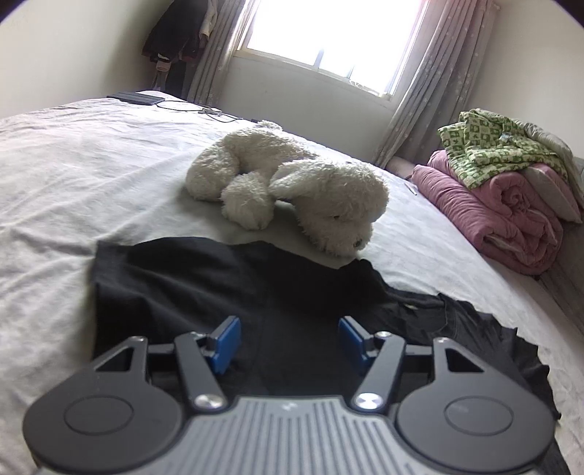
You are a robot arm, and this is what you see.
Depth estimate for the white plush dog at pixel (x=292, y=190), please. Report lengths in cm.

Approximately 29.3 cm.

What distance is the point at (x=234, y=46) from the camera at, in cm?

Approximately 175.2 cm.

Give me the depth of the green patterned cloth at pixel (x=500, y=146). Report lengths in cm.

Approximately 73.1 cm.

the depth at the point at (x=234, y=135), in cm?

Approximately 38.7 cm.

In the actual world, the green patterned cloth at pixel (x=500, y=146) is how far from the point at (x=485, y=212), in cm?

Approximately 31.5 cm.

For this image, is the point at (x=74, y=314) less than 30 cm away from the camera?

Yes.

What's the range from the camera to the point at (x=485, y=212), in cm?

Approximately 70.8 cm.

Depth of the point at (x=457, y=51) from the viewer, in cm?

Approximately 146.7 cm.

